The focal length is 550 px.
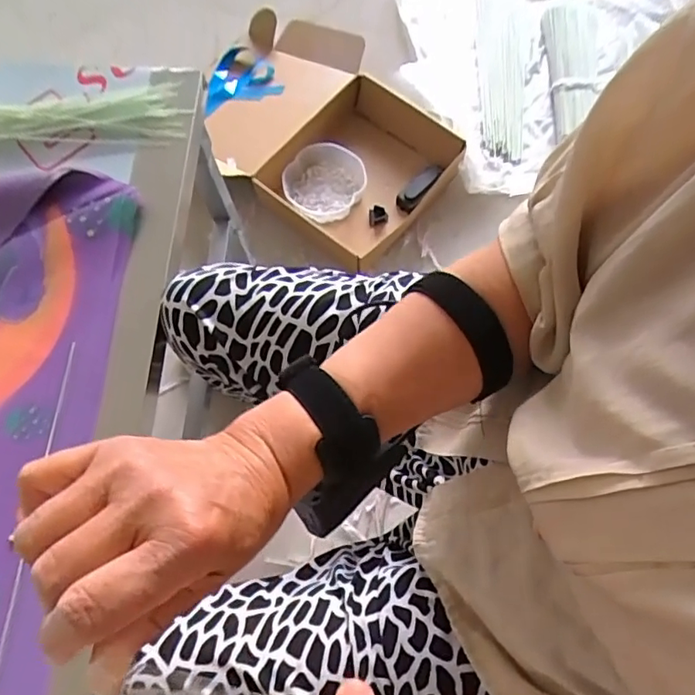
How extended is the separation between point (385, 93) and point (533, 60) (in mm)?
324

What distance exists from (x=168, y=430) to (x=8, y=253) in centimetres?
53.4

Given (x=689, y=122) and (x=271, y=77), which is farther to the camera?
(x=271, y=77)

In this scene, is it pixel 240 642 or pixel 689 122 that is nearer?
pixel 689 122

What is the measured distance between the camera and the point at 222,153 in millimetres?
1275

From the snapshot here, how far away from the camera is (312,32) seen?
131.8 centimetres

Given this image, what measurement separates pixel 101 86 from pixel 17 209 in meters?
0.184

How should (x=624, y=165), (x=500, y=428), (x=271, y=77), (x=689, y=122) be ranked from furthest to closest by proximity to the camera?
(x=271, y=77) > (x=500, y=428) > (x=624, y=165) > (x=689, y=122)

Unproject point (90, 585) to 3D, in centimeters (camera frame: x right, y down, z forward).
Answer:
(-9.1, 8.5, 19.5)

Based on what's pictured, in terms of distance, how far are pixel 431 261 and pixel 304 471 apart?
827 millimetres

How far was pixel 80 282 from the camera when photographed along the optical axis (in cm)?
54.6

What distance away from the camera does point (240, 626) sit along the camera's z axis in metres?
0.409

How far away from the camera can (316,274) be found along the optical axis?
508mm

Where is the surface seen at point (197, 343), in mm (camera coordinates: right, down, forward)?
(-134, -3, 501)

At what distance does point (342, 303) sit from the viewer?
460mm

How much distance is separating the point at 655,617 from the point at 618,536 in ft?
0.099

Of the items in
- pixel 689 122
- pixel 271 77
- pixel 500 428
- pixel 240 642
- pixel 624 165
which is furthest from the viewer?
pixel 271 77

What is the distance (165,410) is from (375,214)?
540mm

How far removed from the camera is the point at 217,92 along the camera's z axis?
124.8 cm

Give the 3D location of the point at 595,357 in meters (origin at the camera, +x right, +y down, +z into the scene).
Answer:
(0.107, 0.004, 0.231)

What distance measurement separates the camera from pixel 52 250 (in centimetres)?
55.8

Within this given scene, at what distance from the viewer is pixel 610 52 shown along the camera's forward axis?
1.170 meters

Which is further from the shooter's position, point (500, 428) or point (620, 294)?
point (500, 428)
